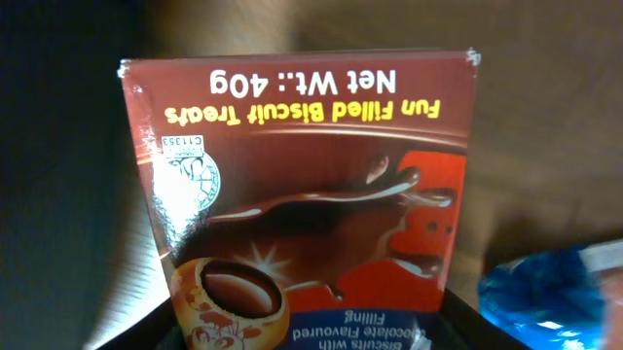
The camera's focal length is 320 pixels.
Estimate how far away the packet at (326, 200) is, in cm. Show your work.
True span ≈ 5.6 cm
Endpoints: (148, 203), (459, 199)
Span in pixels = √((459 - 148)² + (203 - 199)²) = 311 px
Distance = focal length · true span / span in pixels = 320 · 5.6 / 311 = 5.8 cm
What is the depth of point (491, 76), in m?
0.130
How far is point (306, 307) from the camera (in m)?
0.062
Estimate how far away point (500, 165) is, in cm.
14.1
